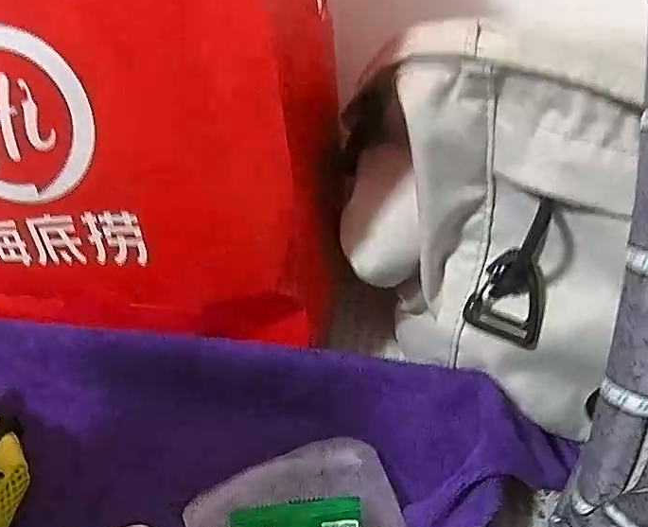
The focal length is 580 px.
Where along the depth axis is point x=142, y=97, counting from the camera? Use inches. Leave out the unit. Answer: 8.0
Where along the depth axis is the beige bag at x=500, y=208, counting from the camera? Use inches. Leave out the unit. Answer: 9.0
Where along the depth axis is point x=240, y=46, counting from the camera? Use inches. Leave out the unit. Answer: 7.5
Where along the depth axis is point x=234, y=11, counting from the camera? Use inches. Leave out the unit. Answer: 7.2
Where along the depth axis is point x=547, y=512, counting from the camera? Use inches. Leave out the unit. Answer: 9.2
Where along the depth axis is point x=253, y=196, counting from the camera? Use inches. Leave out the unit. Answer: 8.9
